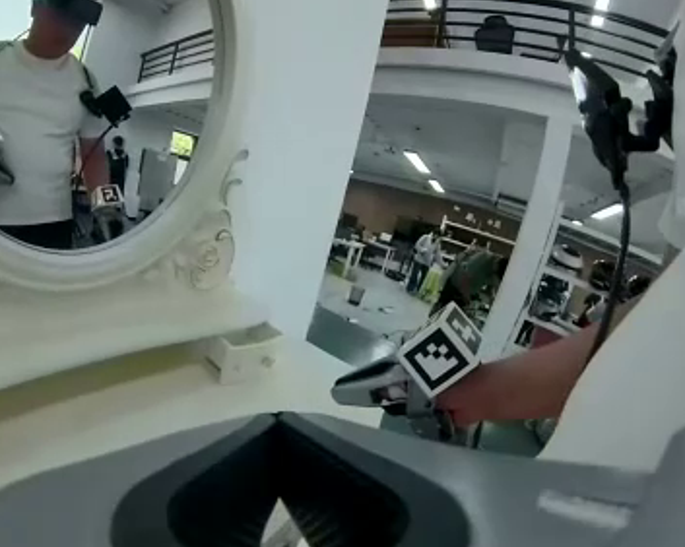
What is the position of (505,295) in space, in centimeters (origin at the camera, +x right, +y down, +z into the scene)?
(155.2, 20.3, 274.3)

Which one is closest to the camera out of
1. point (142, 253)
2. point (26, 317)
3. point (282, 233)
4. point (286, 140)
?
point (26, 317)

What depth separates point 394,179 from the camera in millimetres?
5488

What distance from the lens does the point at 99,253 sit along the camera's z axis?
346mm

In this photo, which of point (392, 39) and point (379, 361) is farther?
point (392, 39)

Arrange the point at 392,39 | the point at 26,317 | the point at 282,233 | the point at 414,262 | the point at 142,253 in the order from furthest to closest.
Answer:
the point at 414,262, the point at 392,39, the point at 282,233, the point at 142,253, the point at 26,317

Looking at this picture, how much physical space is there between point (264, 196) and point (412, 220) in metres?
5.228

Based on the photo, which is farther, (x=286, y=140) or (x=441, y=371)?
(x=286, y=140)

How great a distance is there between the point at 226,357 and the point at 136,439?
19.8 cm

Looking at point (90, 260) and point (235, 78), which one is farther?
point (235, 78)

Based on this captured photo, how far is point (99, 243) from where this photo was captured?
1.160 feet

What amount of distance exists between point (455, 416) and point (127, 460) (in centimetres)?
36.2

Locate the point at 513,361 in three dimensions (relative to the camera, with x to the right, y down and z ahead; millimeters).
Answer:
(199, 98, 324)

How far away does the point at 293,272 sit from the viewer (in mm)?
969

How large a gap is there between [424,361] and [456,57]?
357.2cm

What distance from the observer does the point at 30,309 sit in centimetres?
26.0

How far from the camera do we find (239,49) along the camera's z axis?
44.0 cm

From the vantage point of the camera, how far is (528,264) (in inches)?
103.71

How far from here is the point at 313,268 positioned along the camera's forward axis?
1.103 m

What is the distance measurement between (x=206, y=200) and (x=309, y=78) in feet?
1.570

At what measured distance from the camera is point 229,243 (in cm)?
59.6

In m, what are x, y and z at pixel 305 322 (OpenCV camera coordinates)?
(-0.148, 0.205, 1.195)

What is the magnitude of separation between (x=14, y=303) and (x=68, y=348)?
10.9cm
